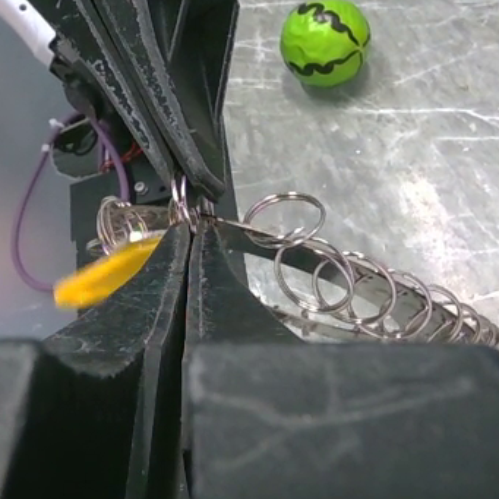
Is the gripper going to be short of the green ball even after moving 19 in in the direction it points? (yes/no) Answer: No
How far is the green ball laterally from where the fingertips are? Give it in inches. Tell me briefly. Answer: About 4.0 in right, I think.
